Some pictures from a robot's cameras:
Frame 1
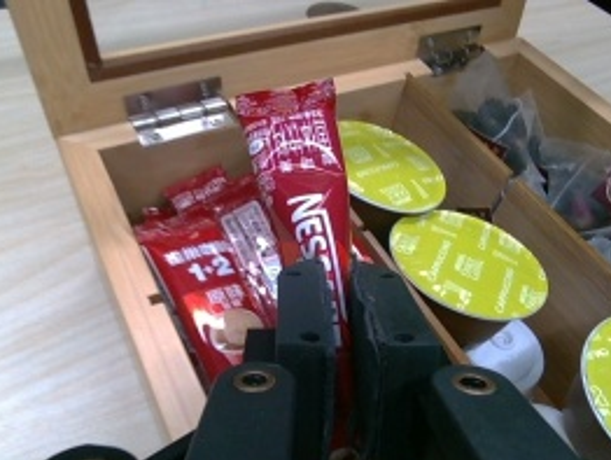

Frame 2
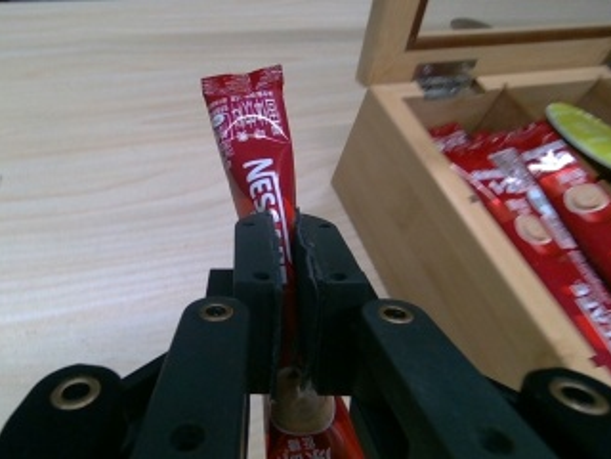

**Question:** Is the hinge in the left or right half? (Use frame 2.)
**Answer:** right

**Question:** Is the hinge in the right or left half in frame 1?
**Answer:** left

